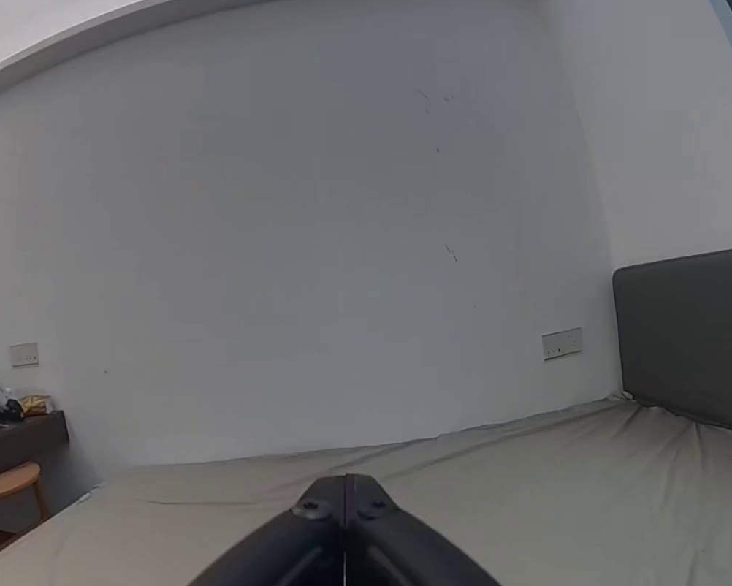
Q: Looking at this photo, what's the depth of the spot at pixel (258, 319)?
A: Looks like 1.425 m.
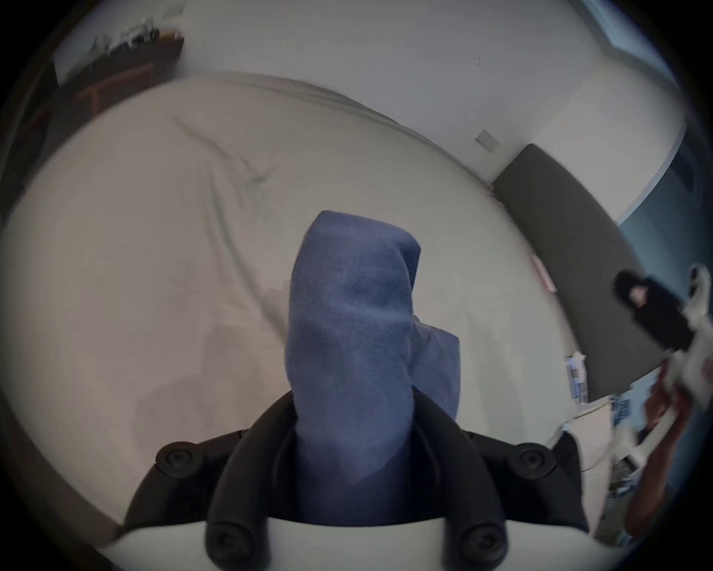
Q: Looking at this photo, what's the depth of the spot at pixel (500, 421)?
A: Looks like 0.230 m.
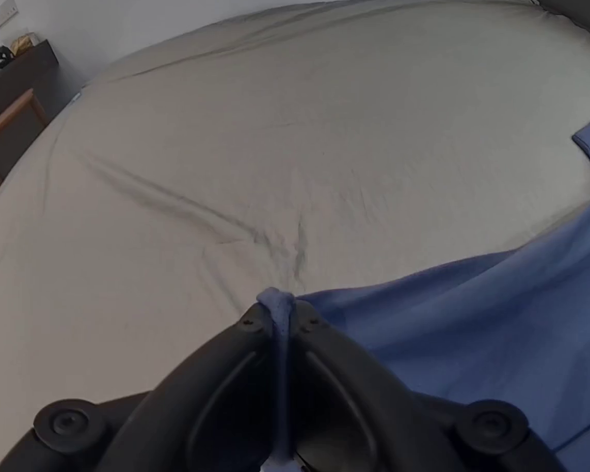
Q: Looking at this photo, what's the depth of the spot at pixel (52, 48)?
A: Looks like 0.825 m.
